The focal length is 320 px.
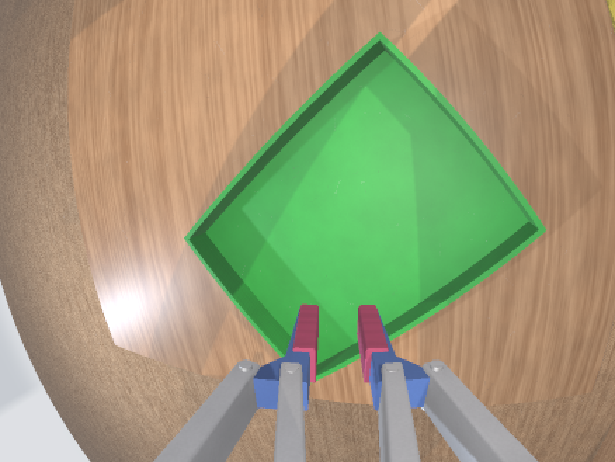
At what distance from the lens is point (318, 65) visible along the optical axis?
0.257 metres

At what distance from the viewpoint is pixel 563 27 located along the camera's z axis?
0.555ft

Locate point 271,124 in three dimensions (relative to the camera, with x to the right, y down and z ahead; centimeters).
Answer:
(-3.4, -9.8, 28.6)

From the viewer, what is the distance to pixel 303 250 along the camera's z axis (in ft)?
0.992

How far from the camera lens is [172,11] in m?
0.297

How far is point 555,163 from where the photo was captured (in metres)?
0.205

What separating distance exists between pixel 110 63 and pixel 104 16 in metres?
0.090

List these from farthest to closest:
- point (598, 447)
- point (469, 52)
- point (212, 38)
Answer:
1. point (598, 447)
2. point (212, 38)
3. point (469, 52)

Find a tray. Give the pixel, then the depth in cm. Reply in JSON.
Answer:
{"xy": [362, 211], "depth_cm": 27.3}

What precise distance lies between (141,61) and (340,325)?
0.385m

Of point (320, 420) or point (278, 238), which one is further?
point (320, 420)

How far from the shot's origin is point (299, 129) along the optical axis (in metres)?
0.273

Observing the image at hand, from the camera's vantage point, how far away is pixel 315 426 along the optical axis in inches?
48.38

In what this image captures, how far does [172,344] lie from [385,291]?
32.1 centimetres

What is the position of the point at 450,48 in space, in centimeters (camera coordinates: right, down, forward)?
(11.3, -14.7, 21.4)

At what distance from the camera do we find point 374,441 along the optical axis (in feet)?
3.760

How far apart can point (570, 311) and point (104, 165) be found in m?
0.581

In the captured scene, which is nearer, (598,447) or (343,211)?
(343,211)
